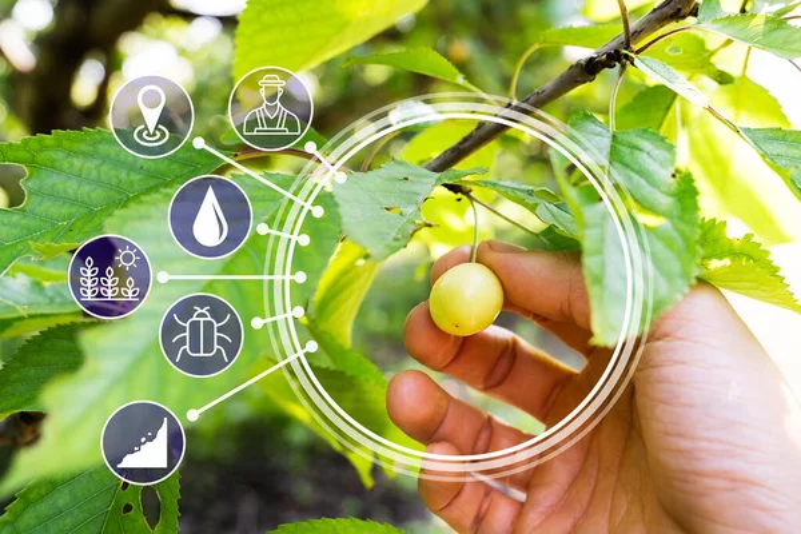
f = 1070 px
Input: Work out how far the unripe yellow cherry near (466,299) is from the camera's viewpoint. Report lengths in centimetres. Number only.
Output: 30.0
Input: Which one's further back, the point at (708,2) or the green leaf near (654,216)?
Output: point at (708,2)
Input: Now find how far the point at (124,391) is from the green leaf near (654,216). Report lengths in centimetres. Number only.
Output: 12.6
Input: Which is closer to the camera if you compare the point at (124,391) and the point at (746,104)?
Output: point at (124,391)
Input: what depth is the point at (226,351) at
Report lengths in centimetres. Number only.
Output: 25.3
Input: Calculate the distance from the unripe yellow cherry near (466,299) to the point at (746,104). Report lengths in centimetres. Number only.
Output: 14.9
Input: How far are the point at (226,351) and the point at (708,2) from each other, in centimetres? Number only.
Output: 16.5
